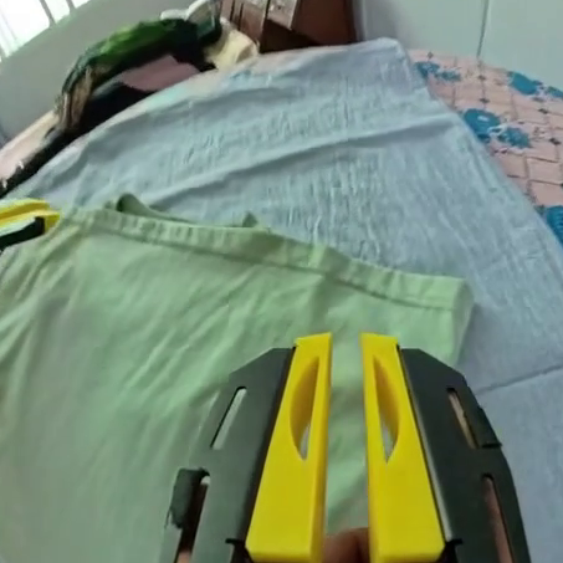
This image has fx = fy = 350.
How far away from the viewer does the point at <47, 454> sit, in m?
0.275 metres.
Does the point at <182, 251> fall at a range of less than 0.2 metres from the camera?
Nope.
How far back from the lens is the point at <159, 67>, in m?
1.292 metres.
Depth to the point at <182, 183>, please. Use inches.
17.1 inches.
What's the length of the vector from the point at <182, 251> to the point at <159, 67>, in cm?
133.2 centimetres.
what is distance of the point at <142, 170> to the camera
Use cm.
49.4 centimetres.
